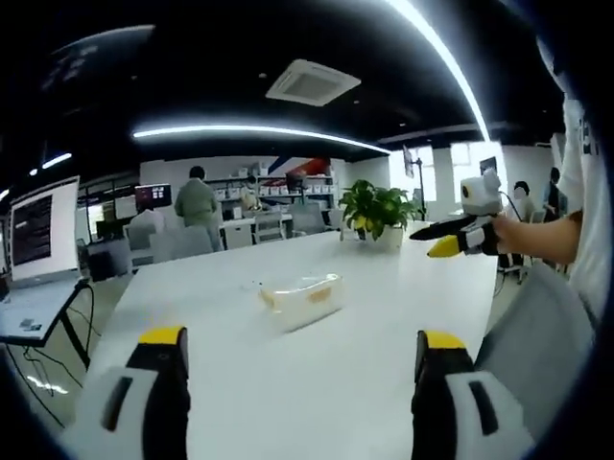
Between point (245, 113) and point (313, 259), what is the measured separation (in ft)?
11.79

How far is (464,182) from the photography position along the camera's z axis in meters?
0.25

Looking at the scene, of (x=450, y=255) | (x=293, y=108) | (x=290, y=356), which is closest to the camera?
(x=450, y=255)

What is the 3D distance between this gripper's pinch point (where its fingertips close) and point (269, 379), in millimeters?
206

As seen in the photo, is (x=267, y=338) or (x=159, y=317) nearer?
(x=267, y=338)

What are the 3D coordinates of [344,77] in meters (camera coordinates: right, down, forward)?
(0.522, -2.010, 1.888)

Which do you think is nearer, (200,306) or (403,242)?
(200,306)

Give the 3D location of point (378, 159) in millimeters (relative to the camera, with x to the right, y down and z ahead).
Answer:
(2493, -2604, 6004)

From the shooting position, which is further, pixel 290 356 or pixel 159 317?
pixel 159 317

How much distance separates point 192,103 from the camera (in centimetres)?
242.6

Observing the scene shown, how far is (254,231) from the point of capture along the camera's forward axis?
3253 mm

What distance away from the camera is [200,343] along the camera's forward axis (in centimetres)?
32.1

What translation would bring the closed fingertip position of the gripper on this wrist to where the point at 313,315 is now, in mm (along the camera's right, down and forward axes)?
(24, 110, 274)

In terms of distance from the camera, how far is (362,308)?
43.4 centimetres

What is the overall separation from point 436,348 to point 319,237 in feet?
4.28

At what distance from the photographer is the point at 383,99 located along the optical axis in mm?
2681

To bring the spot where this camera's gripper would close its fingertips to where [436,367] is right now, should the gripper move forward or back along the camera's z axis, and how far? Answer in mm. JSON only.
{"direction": "back", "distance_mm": 65}

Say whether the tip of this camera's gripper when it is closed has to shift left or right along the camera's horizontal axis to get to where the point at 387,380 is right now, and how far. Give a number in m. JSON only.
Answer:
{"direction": "right", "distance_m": 0.122}

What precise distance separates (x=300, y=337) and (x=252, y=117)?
4.14 m

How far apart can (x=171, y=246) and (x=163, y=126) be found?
3364mm

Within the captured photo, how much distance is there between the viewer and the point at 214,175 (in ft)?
16.50

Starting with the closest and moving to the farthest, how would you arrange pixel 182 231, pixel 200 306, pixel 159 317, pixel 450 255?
pixel 450 255 → pixel 159 317 → pixel 200 306 → pixel 182 231

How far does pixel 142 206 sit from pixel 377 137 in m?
5.58

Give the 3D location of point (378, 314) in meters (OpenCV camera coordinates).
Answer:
(0.164, 0.167, 0.397)

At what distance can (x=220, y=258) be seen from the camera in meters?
0.98

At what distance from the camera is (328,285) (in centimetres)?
40.4

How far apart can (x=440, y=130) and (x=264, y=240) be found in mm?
4759
